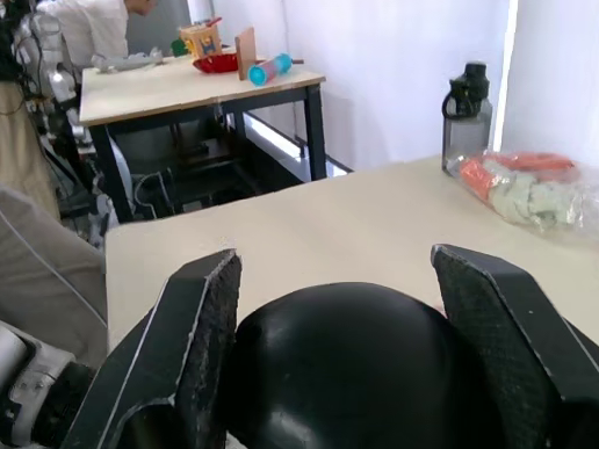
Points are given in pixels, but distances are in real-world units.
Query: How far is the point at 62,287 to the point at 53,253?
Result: I'd say 5.8 centimetres.
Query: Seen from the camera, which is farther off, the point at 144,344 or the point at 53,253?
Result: The point at 53,253 is farther.
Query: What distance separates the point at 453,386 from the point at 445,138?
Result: That's roughly 82.7 centimetres.
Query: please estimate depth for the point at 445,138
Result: About 83.9 centimetres from the camera.
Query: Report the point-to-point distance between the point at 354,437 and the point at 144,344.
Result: I'd say 3.2 centimetres.
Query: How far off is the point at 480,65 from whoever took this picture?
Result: 79.4 centimetres or so.
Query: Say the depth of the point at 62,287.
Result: 73.3 centimetres, roughly.
